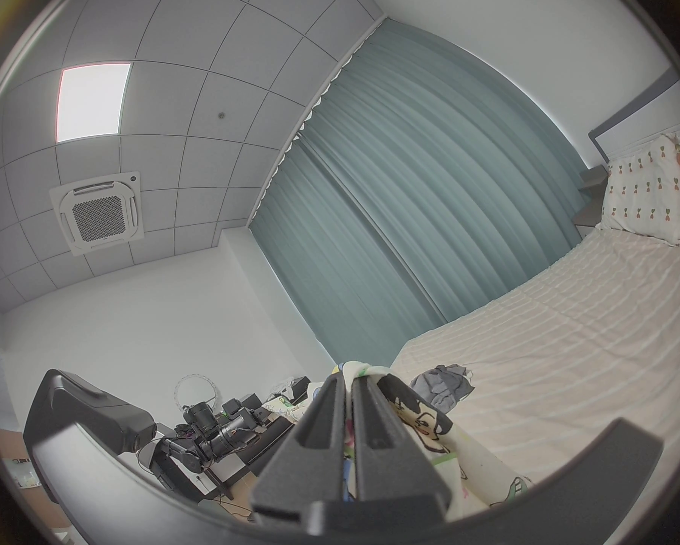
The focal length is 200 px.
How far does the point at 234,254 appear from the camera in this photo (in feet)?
8.532

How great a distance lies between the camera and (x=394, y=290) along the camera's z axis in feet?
5.893

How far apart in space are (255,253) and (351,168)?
1.905m

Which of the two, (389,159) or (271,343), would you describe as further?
(271,343)

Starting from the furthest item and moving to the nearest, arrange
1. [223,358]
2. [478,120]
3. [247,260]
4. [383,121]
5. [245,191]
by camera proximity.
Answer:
[247,260], [245,191], [223,358], [383,121], [478,120]

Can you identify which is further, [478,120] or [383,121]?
[383,121]

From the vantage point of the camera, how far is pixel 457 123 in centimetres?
111.6

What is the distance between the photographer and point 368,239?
1.815 meters

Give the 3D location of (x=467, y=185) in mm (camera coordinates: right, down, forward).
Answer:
(952, -650, 1219)

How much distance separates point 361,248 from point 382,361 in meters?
1.284

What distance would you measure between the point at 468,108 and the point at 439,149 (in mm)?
419

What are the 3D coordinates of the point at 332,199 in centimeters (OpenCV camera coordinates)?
(-8.3, -74.8, 194.3)

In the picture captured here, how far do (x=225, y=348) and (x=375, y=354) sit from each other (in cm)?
186.7

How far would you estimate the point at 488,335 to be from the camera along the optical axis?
0.831m

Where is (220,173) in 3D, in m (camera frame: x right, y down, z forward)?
(-1.352, -1.114, 1.862)

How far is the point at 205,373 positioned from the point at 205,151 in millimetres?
2425

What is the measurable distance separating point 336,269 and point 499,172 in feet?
5.757

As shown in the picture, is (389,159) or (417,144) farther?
(389,159)

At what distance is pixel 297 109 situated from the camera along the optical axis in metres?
1.732

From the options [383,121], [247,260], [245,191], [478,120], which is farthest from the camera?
[247,260]

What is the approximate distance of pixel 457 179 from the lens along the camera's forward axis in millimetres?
1252

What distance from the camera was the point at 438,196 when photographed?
1370 mm

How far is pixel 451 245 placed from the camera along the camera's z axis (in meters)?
1.411
